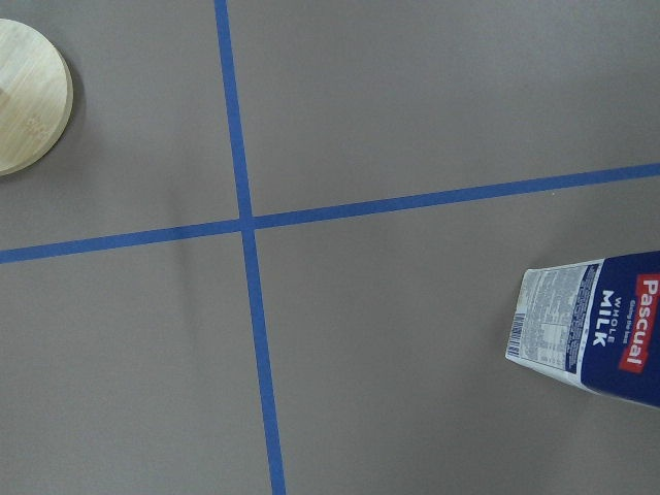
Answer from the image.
[INFO] deeper object, pixel x=555, y=270 vs pixel x=338, y=80: pixel x=338, y=80
